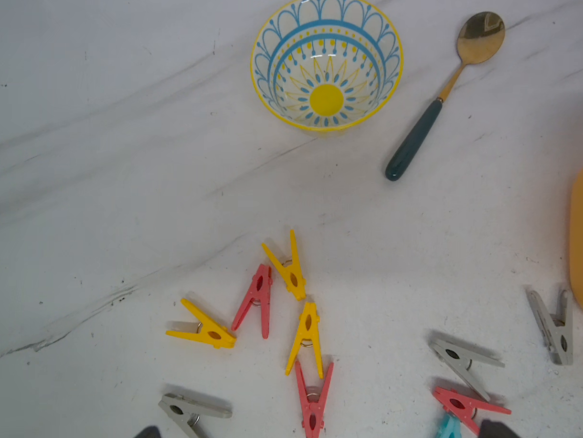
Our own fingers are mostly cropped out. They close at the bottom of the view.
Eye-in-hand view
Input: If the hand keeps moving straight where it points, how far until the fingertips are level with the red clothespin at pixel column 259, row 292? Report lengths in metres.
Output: About 0.156 m, forward only.
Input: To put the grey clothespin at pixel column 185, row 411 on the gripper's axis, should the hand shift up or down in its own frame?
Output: It's down in the gripper's frame.
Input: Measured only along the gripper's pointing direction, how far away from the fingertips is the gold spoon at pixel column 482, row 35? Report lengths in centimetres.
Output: Something like 28.8 cm.
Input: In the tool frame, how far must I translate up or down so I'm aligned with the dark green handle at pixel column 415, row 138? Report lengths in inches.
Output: Move the gripper 1.8 in up.
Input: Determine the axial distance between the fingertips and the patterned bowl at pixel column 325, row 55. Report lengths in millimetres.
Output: The patterned bowl at pixel column 325, row 55: 278 mm.
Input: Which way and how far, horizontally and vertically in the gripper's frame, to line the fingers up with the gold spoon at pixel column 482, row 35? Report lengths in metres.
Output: To line the gripper up with the gold spoon at pixel column 482, row 35 in its own frame, it should move 0.158 m right and 0.123 m up.
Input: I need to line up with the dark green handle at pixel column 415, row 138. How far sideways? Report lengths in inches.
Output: Looks like 3.6 in right.
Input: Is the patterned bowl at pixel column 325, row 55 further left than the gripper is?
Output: no
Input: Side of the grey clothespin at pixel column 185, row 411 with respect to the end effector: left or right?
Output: I'm going with left.
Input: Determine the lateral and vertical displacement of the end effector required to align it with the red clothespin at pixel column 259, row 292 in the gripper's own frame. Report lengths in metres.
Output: The gripper should go 0.042 m left and 0.055 m down.
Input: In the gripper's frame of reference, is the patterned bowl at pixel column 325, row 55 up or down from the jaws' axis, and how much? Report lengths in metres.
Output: Move 0.107 m up.
